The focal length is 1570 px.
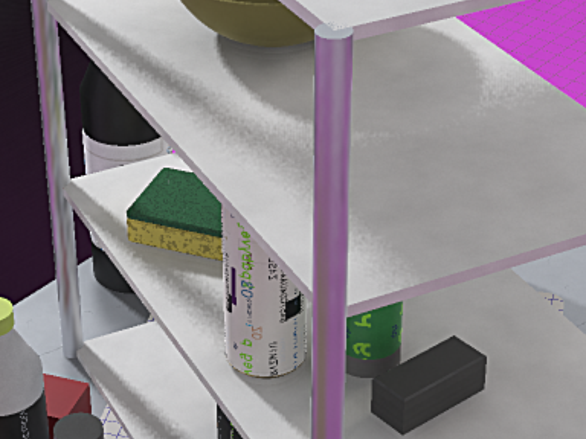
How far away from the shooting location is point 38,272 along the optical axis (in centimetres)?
180.8

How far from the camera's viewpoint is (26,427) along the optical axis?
1.10 m

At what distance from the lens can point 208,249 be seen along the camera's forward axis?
112.4 cm

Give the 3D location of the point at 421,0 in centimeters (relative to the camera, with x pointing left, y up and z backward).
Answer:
(-6.1, 10.4, -74.9)

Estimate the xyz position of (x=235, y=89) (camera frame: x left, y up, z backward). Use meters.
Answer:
(0.037, 0.084, -1.011)

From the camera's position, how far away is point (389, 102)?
996 mm

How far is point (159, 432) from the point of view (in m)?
1.21

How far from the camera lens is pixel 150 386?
1259 millimetres

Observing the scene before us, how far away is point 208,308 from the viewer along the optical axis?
1079mm

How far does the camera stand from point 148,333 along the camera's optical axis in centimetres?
131.9
